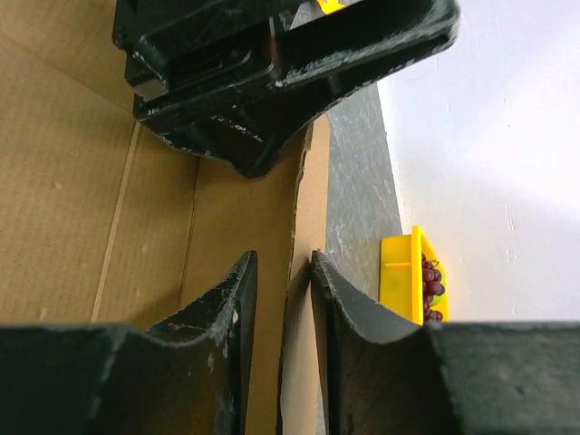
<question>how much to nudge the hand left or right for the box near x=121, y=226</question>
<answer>0.082 metres left</answer>
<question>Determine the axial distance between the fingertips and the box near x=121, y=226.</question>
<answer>0.031 metres</answer>
